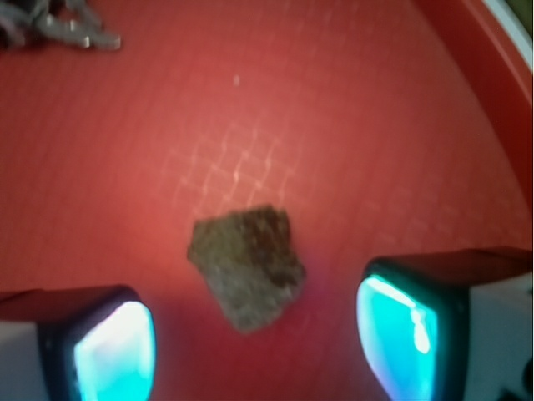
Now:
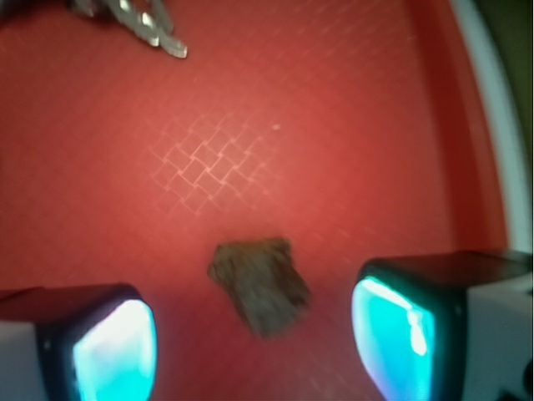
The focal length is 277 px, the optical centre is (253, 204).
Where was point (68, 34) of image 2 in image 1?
[8, 71]
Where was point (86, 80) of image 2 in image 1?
[32, 105]
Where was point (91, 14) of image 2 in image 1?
[24, 43]
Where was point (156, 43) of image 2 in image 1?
[88, 44]
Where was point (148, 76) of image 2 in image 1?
[88, 78]
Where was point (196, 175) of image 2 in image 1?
[162, 161]
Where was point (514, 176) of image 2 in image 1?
out of view
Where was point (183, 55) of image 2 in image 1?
[118, 45]
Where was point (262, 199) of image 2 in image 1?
[243, 162]
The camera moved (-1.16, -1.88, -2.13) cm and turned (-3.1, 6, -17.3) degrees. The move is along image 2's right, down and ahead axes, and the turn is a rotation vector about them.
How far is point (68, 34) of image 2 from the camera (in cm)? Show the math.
Match in image 1: (8, 71)
Lens distortion: too large to triangulate
Depth ≈ 11.6 cm
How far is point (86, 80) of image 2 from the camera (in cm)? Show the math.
Match in image 1: (32, 105)
Lens distortion: too large to triangulate
Depth ≈ 11.4 cm
